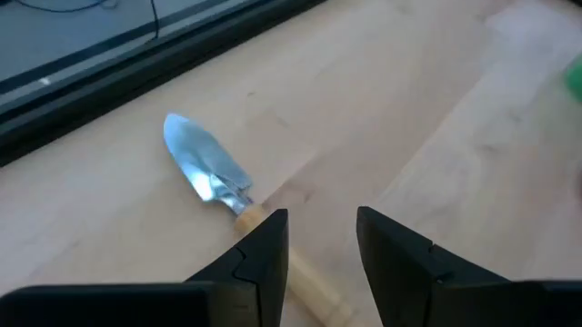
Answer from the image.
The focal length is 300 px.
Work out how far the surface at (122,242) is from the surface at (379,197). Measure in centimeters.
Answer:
14.9 centimeters
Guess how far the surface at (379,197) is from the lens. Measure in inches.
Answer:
7.4 inches
